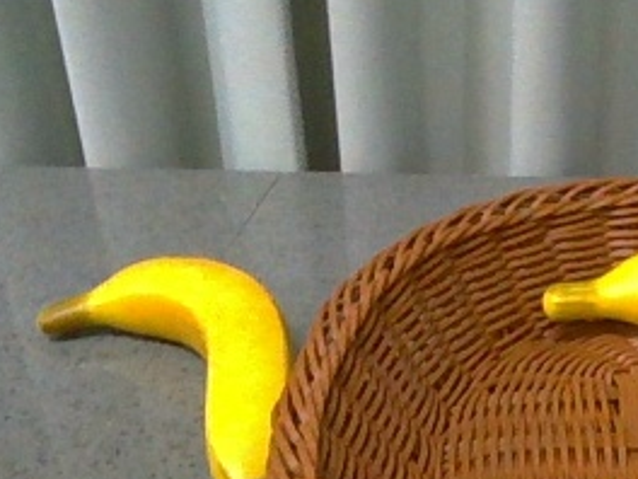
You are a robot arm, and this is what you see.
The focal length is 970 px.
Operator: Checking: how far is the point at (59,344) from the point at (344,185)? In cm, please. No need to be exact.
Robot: 23
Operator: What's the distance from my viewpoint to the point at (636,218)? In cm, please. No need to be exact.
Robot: 42
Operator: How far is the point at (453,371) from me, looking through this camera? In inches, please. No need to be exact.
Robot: 15
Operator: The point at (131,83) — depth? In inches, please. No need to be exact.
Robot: 27
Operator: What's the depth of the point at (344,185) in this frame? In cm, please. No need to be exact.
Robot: 64
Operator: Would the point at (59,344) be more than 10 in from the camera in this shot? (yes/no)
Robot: yes
